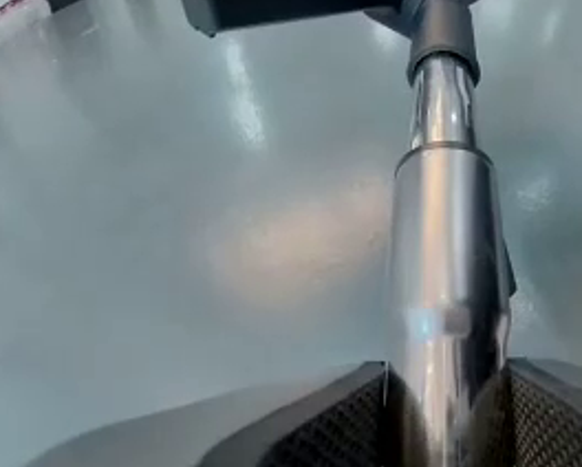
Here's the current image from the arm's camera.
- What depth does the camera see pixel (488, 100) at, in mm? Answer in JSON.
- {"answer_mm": 286}
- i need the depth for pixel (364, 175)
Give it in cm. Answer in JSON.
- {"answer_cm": 26.6}
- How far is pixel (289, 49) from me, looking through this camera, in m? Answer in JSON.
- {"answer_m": 0.461}
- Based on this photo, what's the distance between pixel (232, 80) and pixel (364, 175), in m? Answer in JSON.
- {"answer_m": 0.267}
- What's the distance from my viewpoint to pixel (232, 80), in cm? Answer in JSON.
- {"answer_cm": 43.6}
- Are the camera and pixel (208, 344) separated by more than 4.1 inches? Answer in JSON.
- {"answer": true}
